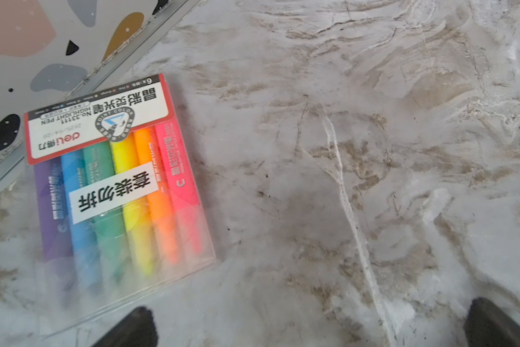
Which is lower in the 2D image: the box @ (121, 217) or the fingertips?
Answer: The fingertips.
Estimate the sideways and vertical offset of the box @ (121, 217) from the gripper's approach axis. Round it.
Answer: 0.11 metres left / 0.03 metres down.
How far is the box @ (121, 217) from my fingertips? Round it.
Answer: 0.15 metres.
